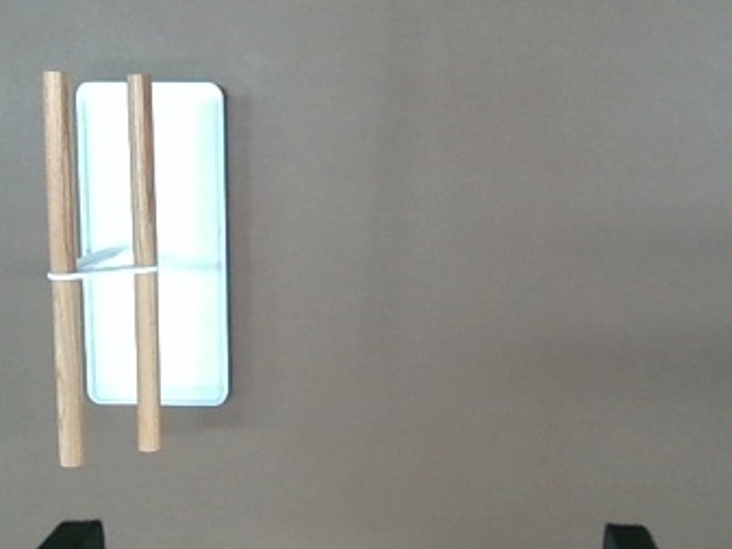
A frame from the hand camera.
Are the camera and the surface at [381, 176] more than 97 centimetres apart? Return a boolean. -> False
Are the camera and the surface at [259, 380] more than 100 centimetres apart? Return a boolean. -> False
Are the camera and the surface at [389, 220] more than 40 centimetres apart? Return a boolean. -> True
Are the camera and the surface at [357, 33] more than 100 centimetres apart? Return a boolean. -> False
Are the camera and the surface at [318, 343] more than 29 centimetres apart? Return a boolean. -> True
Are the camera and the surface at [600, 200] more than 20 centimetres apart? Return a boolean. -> True
